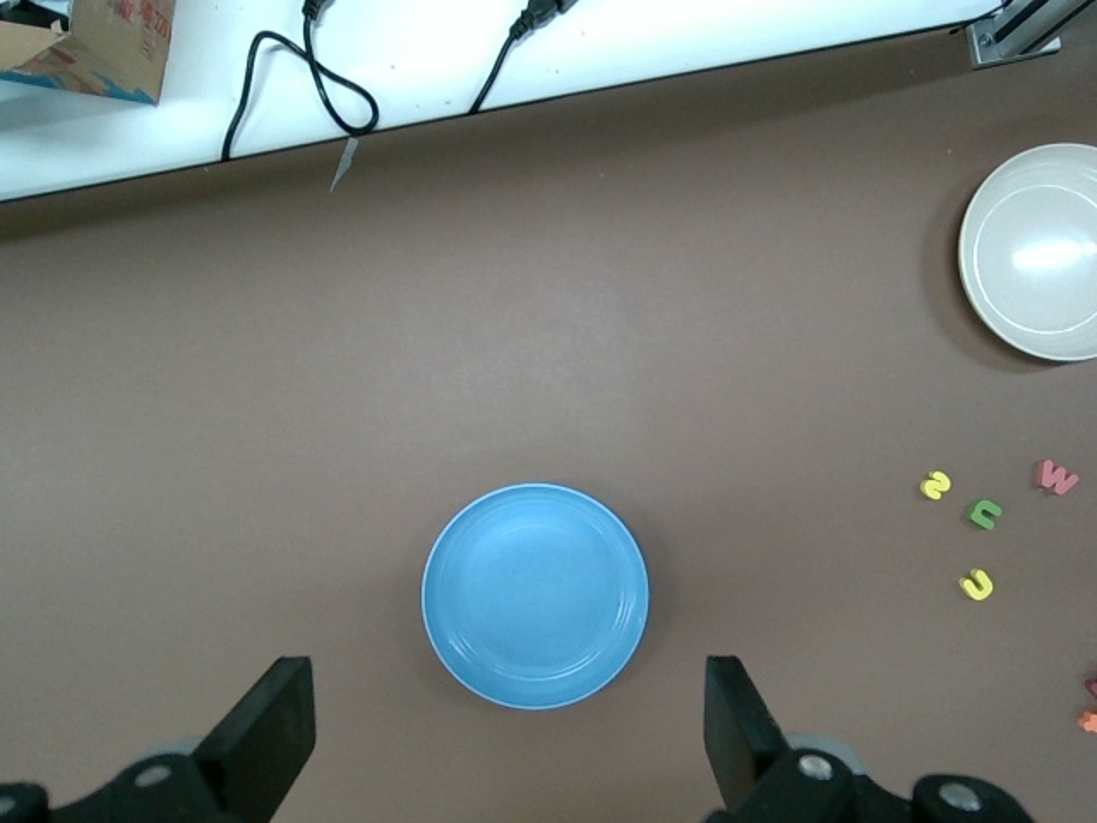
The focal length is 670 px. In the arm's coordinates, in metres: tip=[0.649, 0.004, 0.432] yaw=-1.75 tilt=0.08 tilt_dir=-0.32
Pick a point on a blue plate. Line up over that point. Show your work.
Blue plate: at (535, 594)
Spot straight below the gripper: (538, 485)
Offset right in the picture: about -0.005 m
Offset up in the picture: about -0.100 m
Picture right, in the arm's axes = (cos(yaw), sin(yaw)) = (cos(-1.75), sin(-1.75)) = (-0.178, -0.984)
Picture up, in the arm's axes = (-sin(yaw), cos(yaw)) = (0.984, -0.178)
Move = offset right * picture right + offset up * picture up = -0.005 * (-0.178, -0.984) + (-0.100) * (0.984, -0.178) = (-0.098, 0.023) m
Target = tip + move = (0.649, 0.004) + (-0.098, 0.023) = (0.551, 0.027) m
Length of the move = sqrt((-0.098)^2 + 0.023^2) = 0.101 m
Lined up already (within 0.02 m)? 0.101 >= 0.02, so no
